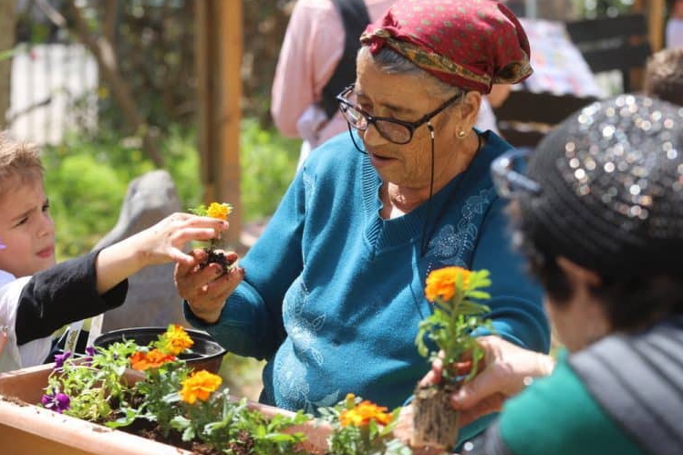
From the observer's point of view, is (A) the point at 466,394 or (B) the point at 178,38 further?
(B) the point at 178,38

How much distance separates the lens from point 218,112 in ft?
22.4

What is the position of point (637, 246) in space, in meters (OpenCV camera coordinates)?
(0.35, 0.02, 1.35)

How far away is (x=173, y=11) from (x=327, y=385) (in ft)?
30.0

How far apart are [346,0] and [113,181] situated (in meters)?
5.35

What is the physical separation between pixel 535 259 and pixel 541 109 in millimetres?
5239

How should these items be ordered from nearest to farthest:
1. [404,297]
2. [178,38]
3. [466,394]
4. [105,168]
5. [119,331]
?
[466,394], [404,297], [119,331], [105,168], [178,38]

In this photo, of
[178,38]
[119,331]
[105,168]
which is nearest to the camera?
[119,331]

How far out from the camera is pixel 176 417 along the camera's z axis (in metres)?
2.17

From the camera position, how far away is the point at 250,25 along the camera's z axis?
11.1m

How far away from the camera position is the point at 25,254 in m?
2.81

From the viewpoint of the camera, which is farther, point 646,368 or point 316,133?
point 316,133

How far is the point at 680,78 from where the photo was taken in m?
3.99

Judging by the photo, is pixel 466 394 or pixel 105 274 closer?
pixel 466 394

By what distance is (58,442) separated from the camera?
2071 mm

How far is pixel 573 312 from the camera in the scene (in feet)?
4.84

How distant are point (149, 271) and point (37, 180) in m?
0.43

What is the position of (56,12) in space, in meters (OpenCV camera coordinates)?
(-2.46, -1.86, 9.90)

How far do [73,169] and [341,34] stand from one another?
5.63m

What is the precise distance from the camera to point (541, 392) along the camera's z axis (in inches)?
54.6

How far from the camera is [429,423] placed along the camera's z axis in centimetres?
181

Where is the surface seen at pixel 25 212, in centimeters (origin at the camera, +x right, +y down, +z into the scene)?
(-77, -4, 280)

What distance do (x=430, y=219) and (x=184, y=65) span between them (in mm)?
9047
